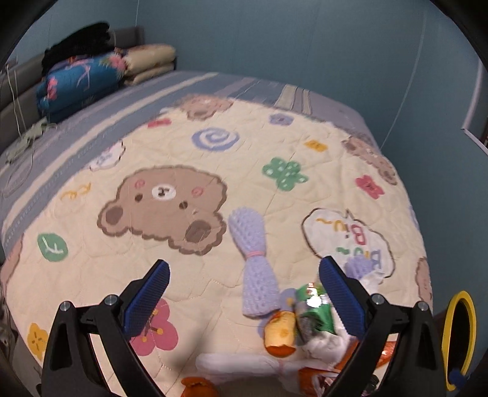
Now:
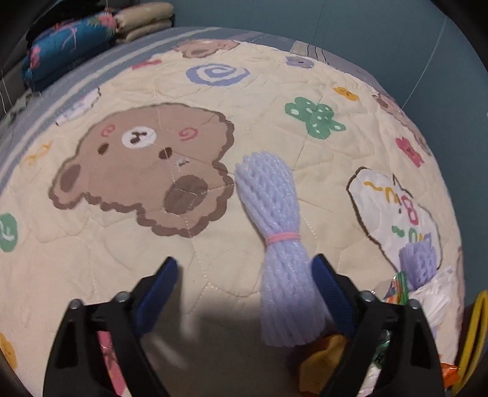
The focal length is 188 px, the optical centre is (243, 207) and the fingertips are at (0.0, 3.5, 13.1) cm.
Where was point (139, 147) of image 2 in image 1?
[165, 199]
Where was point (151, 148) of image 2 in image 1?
[173, 201]
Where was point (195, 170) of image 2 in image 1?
[203, 217]
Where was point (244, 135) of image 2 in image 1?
[233, 193]
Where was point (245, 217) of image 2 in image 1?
[233, 244]
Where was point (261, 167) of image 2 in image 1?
[243, 217]
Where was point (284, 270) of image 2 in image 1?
[255, 272]
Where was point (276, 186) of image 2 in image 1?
[250, 227]
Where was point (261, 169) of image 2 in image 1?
[242, 217]
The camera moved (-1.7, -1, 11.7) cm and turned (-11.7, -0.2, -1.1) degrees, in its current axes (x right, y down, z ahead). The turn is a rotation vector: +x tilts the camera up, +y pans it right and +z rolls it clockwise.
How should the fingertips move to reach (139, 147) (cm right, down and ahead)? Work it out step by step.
Match in image 1: (165, 199)
Lens distortion: too large to triangulate
Depth ≈ 18.0 cm
Right of the camera ≈ -11.8 cm
Down from the camera ≈ -6.7 cm
Offset = (right, down, depth) - fingertips = (-11.8, -6.7, 18.0) - (0.0, 3.5, 13.1) = (-11.8, -10.2, 4.9) cm
If I closed now, would that point be between the fingertips? no
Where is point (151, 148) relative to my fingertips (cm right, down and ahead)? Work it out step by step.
Match in image 1: (173, 201)
Lens distortion: too large to triangulate
Depth ≈ 18.1 cm
Right of the camera ≈ -10.2 cm
Down from the camera ≈ -6.5 cm
Offset = (right, down, depth) - fingertips = (-10.2, -6.5, 18.1) - (0.0, 3.5, 13.1) = (-10.2, -10.0, 5.0) cm
If I closed now, would that point be between the fingertips? no
